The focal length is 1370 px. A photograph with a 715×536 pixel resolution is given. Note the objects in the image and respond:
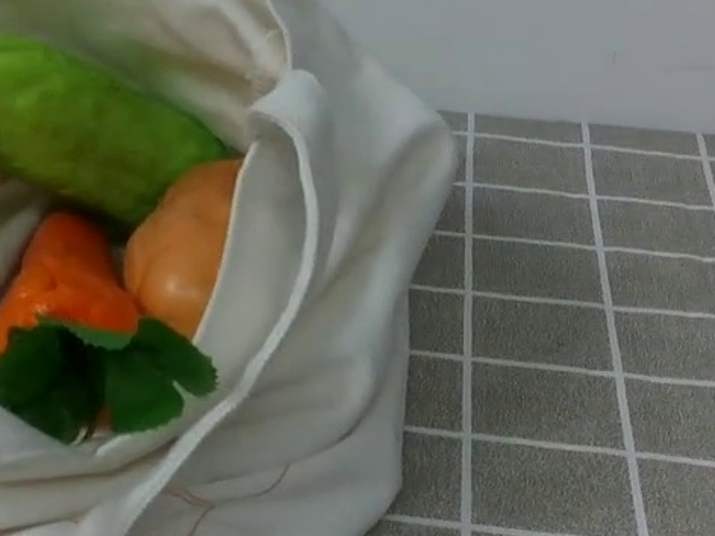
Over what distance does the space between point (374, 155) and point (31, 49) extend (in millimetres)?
108

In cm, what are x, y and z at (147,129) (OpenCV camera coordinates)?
(-6.5, -4.3, 42.3)

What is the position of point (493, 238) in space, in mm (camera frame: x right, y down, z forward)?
(51, -11, 522)

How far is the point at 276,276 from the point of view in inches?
13.98

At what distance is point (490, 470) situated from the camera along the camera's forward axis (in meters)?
0.415

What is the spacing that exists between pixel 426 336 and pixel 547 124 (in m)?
0.169

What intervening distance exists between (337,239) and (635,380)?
0.145 meters

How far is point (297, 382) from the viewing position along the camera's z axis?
1.190 feet

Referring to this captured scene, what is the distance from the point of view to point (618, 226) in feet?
1.765

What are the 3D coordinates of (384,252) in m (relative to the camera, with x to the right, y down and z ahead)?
(0.007, -0.004, 0.380)

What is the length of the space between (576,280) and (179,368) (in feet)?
0.699

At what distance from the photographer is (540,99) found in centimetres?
60.4

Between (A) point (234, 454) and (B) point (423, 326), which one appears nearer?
(A) point (234, 454)

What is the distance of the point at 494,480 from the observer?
41.1 centimetres

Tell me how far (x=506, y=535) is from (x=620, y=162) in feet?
0.768

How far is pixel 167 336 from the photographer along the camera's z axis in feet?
1.102

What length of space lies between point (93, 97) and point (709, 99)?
299 millimetres

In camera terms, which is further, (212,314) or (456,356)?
(456,356)

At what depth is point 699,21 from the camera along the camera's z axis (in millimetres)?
579

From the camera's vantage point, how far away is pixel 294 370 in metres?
0.360
